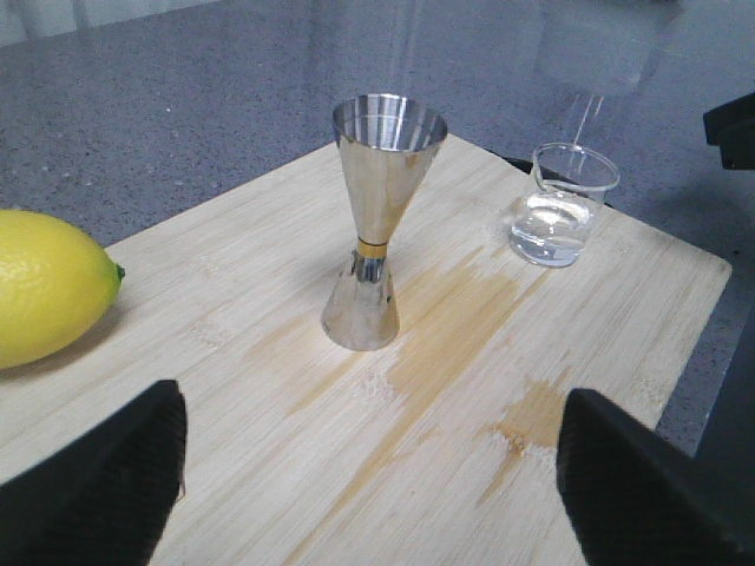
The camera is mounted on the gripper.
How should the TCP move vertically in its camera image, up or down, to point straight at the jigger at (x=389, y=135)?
Move the hand up.
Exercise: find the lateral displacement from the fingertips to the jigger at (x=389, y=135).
Close to 0.7 centimetres to the right.
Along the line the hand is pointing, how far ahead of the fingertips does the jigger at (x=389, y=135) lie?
15.1 centimetres in the pointing direction.
